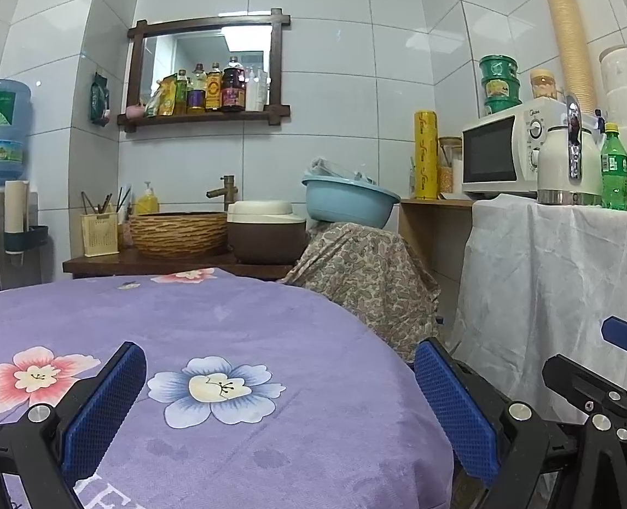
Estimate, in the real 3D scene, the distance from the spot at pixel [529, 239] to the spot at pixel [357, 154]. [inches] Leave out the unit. 37.2
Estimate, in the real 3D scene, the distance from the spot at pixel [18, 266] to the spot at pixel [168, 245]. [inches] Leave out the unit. 21.8
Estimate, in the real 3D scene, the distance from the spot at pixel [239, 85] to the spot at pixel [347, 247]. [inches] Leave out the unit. 32.0
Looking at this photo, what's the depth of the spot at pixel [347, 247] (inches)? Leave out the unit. 39.3
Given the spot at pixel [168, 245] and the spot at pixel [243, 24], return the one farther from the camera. spot at pixel [243, 24]
